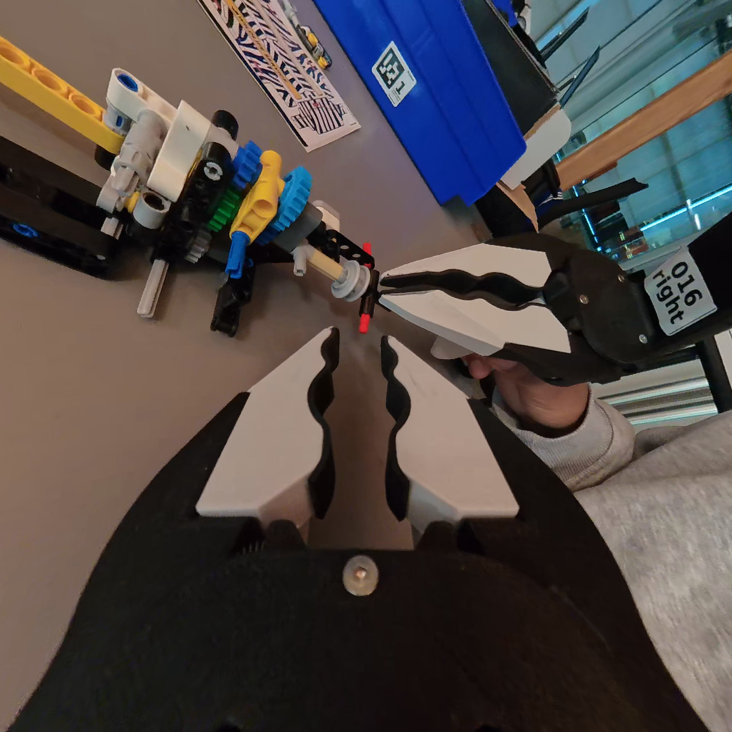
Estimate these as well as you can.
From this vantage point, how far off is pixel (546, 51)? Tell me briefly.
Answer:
From where the picture was taken, pixel (546, 51) is about 219.6 centimetres away.
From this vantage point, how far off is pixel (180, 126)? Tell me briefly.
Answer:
From where the picture was taken, pixel (180, 126) is about 8.6 centimetres away.
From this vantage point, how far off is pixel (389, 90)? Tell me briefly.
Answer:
From where the picture was taken, pixel (389, 90) is about 32.1 centimetres away.
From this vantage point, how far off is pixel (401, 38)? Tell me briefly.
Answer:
From where the picture was taken, pixel (401, 38) is about 28.9 centimetres away.
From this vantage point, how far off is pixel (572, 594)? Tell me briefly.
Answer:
From where the picture was taken, pixel (572, 594) is about 5.1 centimetres away.
